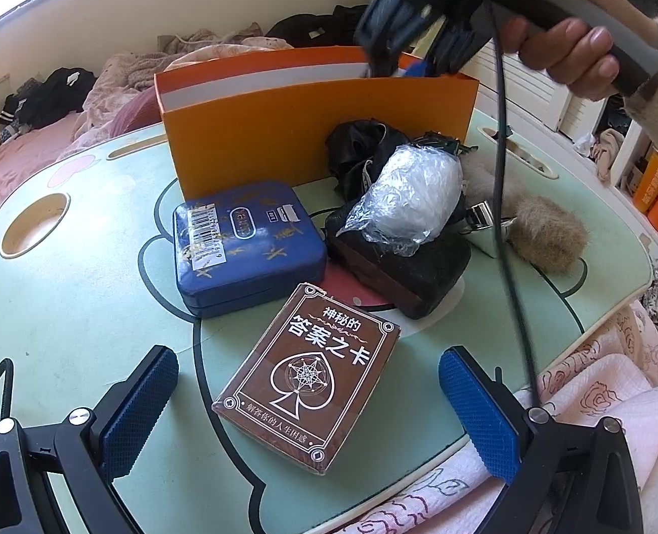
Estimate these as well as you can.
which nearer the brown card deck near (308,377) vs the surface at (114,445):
surface at (114,445)
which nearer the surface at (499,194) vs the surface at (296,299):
surface at (296,299)
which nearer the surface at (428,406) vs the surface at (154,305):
surface at (428,406)
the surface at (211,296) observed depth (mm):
123
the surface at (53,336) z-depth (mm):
114
